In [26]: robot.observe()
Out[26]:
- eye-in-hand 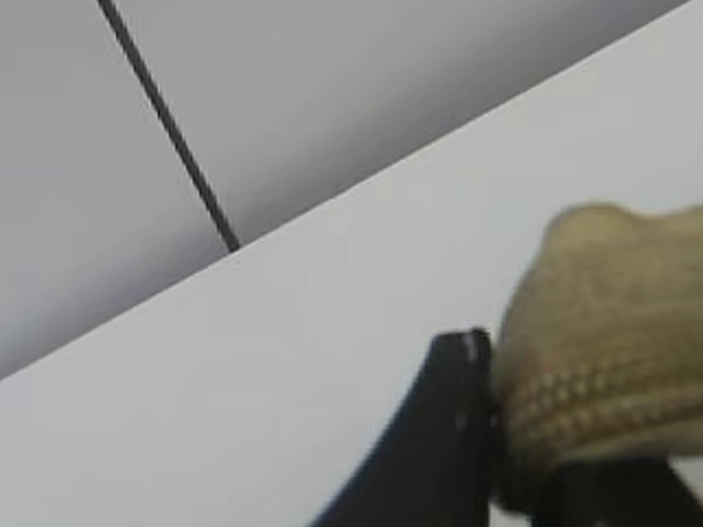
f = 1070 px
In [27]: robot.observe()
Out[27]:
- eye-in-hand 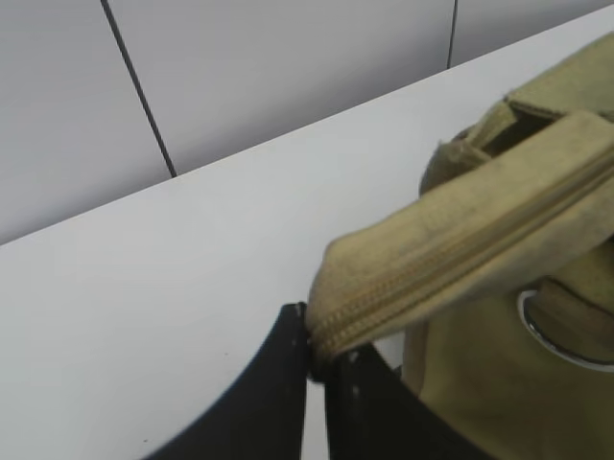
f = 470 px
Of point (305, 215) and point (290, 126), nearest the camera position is point (305, 215).
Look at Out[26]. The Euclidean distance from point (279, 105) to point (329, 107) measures 2.6 cm.
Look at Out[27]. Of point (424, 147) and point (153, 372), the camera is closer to point (153, 372).
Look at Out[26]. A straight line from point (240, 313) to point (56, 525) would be 10.2 cm long.
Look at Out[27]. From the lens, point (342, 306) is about 9.8 cm away.
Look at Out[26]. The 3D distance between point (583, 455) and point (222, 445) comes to 33.3 cm.
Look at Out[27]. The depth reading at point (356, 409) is 7.4 cm.
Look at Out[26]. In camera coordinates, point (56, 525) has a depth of 41.3 cm.
